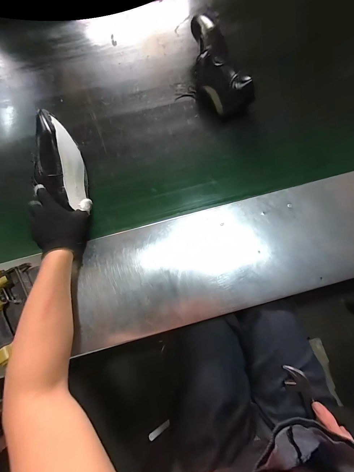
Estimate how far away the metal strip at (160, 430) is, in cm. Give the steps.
Edges: (148, 439), (169, 422)
Real size ~ 5.9 cm
Size in the image = sqrt((169 - 148)**2 + (439 - 422)**2) = 27 px
Focal length ~ 210 px
Distance = focal length * real size / size in the image = 210 * 5.9 / 27 = 45.9 cm
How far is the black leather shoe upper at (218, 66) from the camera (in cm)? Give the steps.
Edges: (193, 16), (249, 104)
Real size ~ 27.1 cm
Size in the image = sqrt((249 - 193)**2 + (104 - 16)**2) = 104 px
Distance = focal length * real size / size in the image = 210 * 27.1 / 104 = 54.7 cm
